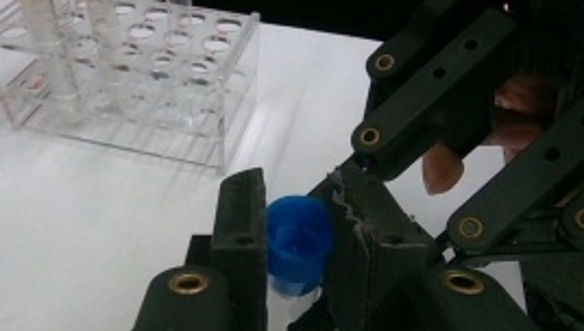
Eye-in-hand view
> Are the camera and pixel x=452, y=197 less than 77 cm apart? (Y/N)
Y.
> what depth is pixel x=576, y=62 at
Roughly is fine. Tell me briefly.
Estimated at 12 cm.
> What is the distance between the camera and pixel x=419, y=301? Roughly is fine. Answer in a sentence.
I'd estimate 7 cm.
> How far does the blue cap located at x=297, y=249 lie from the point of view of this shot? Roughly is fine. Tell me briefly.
Looks like 9 cm.
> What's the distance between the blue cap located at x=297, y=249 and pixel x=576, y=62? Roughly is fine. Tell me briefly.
Close to 9 cm.
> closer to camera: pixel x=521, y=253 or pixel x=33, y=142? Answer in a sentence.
Pixel x=521, y=253 is closest.
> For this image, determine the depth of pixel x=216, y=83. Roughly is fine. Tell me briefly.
Depth: 26 cm.
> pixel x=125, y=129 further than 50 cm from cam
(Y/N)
N.
